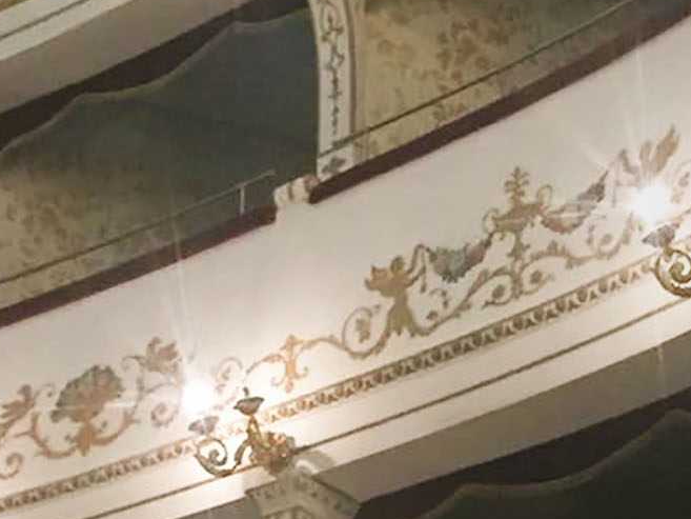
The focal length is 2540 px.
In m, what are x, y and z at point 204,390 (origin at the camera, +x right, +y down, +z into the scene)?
(-0.58, 0.54, 10.42)

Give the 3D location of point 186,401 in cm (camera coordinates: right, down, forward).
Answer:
(-65, 59, 1048)

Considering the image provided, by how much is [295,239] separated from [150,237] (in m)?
2.50

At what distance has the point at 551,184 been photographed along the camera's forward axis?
9.61m

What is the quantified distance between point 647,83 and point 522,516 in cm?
197

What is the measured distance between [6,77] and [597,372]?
416cm

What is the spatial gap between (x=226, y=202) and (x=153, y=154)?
1.45ft

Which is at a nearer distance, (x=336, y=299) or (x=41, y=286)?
(x=336, y=299)

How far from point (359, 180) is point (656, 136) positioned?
149 cm

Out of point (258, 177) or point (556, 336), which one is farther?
point (258, 177)

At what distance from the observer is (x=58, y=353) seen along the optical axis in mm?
11088

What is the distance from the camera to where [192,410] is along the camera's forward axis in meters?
10.5

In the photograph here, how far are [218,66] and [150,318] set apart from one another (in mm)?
1879

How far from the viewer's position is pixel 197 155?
12759 millimetres

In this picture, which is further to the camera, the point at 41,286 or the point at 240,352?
the point at 41,286

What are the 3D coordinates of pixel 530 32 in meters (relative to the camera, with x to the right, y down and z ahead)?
(0.82, -1.01, 11.41)

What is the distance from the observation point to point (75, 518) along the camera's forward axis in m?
10.7

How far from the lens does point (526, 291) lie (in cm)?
952

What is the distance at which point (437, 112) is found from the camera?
11.2 meters

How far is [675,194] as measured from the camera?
9.13 m

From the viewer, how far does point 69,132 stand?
12.5 meters
